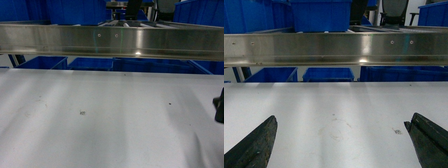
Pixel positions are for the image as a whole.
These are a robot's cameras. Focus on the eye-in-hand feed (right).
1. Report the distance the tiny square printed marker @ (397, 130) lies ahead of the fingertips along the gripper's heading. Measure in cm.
roughly 19.1 cm
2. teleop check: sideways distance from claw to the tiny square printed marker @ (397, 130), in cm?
right by 14.7 cm
